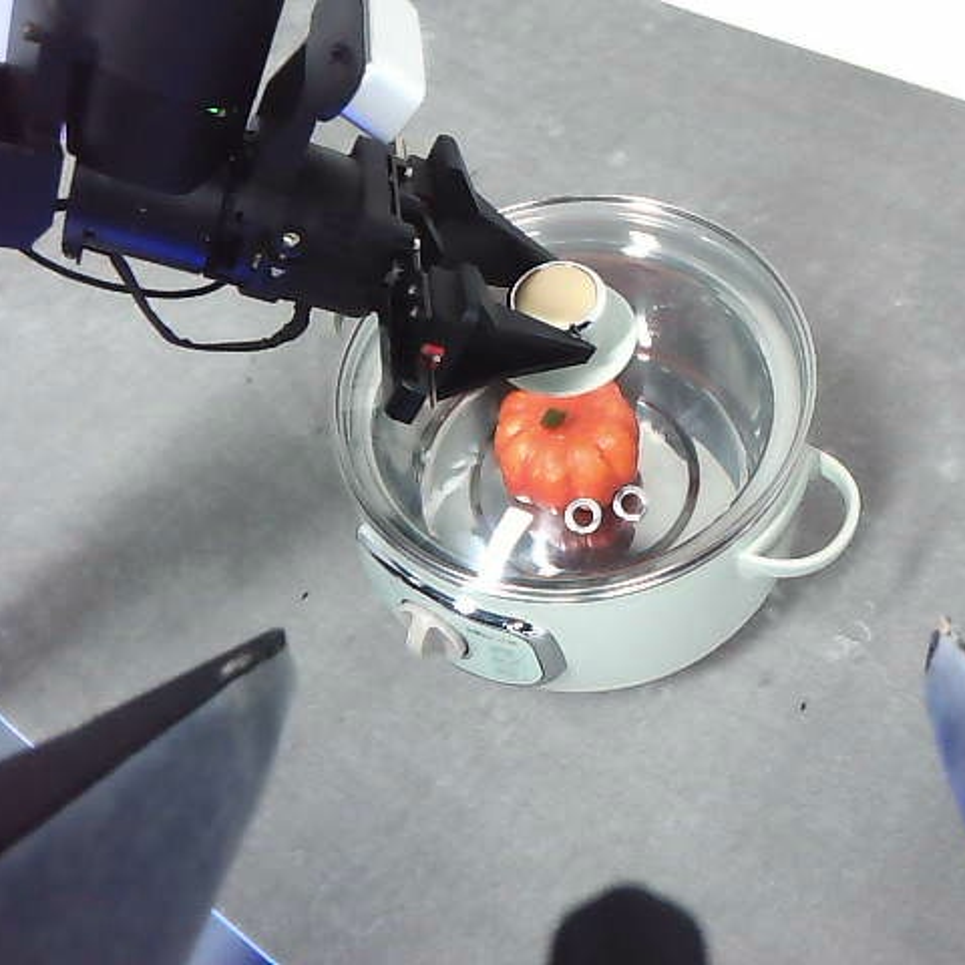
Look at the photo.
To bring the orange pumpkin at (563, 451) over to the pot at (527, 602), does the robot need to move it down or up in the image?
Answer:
down
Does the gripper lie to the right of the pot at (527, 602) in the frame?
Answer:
yes
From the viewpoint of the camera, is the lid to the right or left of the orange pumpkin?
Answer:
right
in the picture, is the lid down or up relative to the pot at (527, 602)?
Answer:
up
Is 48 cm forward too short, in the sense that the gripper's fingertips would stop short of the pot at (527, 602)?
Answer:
no
